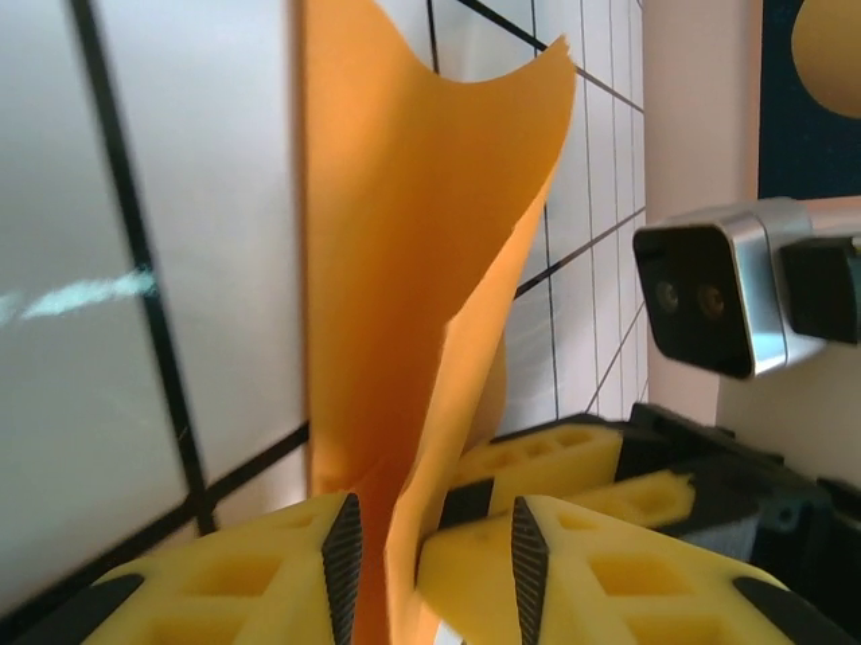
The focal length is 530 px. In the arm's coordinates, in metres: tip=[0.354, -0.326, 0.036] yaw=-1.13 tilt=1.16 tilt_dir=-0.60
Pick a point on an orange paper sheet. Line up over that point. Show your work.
Orange paper sheet: pixel (428, 174)
Where the gripper would land: (318, 498)
Error right in the picture: about 0.037 m
Error up in the picture: about 0.074 m
Picture right, in the arm's axes = (cos(yaw), sin(yaw)) = (cos(-1.13), sin(-1.13)) = (0.427, -0.904)
Picture up, in the arm's axes = (-sin(yaw), cos(yaw)) = (0.904, 0.427)
Move = error right * picture right + error up * picture up = 0.037 * (0.427, -0.904) + 0.074 * (0.904, 0.427) = (0.083, -0.002) m
Goal = tip + move = (0.354, -0.326) + (0.083, -0.002) = (0.437, -0.328) m
Distance to move = sqrt(0.083^2 + (-0.002)^2) = 0.083 m
Lined up before moving (within 0.02 m)? 0.083 >= 0.02, so no
